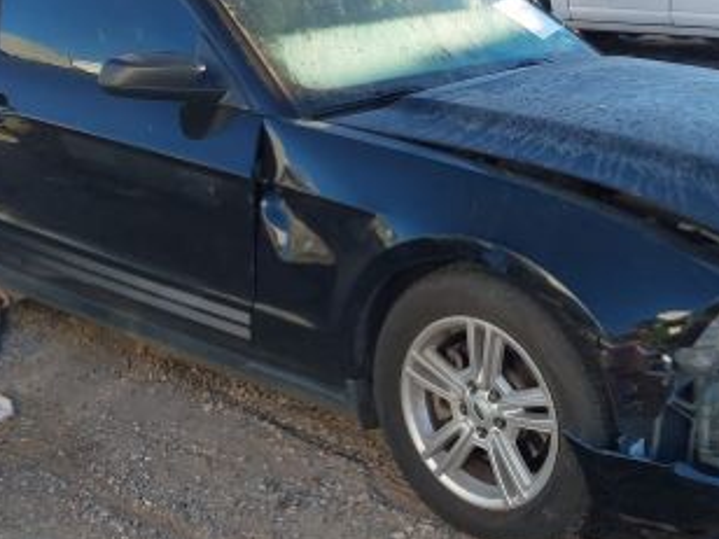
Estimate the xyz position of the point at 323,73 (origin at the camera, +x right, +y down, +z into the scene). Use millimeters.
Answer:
(-105, -585, 3575)

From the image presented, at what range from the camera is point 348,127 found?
11.0 feet

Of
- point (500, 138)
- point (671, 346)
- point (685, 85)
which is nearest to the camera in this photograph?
point (671, 346)

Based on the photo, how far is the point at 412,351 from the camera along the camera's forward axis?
3124 millimetres

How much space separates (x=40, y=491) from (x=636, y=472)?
1789 mm

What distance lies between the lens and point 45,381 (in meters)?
4.33

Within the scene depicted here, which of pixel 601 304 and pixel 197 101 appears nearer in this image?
pixel 601 304

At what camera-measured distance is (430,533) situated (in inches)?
127

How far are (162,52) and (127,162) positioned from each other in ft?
1.16

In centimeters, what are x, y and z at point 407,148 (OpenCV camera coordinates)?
(13, -33, 320)

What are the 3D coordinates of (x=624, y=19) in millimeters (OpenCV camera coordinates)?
(2379, -2253, 10481)

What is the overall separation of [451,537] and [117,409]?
139cm

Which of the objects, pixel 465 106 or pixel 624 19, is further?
pixel 624 19

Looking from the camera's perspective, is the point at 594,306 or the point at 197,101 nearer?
the point at 594,306

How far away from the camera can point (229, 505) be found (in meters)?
3.44

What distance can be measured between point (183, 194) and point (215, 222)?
0.49ft

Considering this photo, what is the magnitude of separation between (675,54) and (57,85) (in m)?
8.58

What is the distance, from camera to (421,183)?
121 inches

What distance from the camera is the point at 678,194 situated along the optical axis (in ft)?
9.25

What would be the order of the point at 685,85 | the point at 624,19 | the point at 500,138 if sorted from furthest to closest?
the point at 624,19 > the point at 685,85 > the point at 500,138

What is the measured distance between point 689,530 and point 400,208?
42.4 inches

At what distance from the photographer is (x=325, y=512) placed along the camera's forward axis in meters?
3.36

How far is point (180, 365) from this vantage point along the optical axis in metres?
4.38
